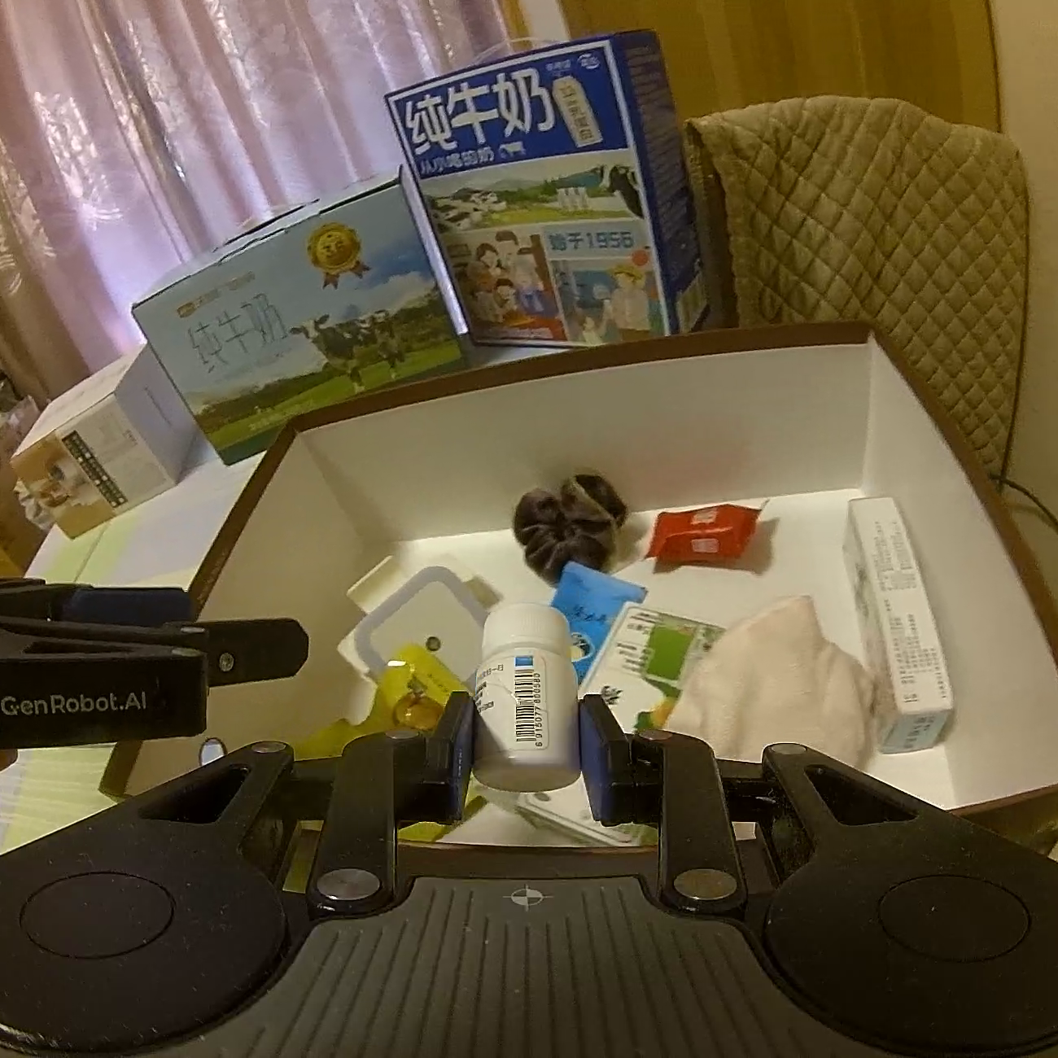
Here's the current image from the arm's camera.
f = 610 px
Input: Reading the picture like a line of English text, which of the red packet at (710, 534) or the white pill bottle at (525, 729) would you reach first?
Output: the white pill bottle
Input: With only the camera's flash lighting them and equally reflective surfaces, which should I tell someone will look dimmer, the red packet at (710, 534) or the white pill bottle at (525, 729)?
Output: the red packet
Input: If the gripper drifted off the red packet at (710, 534) and ended up over the white pill bottle at (525, 729), which way did it drift, left or right?
Output: left
Input: If this image were a map with north pointing down, which of the red packet at (710, 534) or the white pill bottle at (525, 729) would lie further north?
Output: the white pill bottle
Input: Assuming identical actual sizes, which would cover fewer pixels: the white pill bottle at (525, 729) or the red packet at (710, 534)?
Output: the red packet
